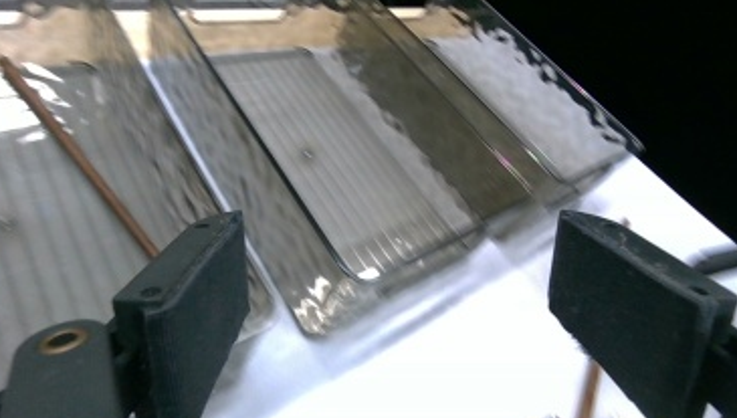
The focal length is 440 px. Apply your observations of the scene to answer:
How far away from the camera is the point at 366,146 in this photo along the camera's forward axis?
371mm

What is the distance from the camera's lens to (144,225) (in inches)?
10.00

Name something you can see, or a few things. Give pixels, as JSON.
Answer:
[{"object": "brass-coloured insert", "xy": [63, 340]}]

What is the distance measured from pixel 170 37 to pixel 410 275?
216mm

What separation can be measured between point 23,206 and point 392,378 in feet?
0.743

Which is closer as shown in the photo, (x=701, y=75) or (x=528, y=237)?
(x=528, y=237)

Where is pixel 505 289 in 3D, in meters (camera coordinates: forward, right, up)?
(0.329, 0.103, -0.060)

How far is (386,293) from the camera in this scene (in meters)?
0.256

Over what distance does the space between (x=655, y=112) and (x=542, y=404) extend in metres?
1.038

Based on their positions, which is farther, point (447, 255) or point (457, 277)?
point (457, 277)

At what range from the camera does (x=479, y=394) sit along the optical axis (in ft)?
0.876

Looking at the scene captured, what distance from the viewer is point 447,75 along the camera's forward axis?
341 millimetres

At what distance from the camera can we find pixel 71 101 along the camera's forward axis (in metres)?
0.292

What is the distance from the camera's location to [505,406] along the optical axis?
0.268 m

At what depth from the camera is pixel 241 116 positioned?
0.757 ft

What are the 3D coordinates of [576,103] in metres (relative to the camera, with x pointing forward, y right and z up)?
(0.421, 0.200, 0.101)

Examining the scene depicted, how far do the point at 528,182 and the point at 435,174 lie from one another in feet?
0.226

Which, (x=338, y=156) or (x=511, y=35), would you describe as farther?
(x=511, y=35)
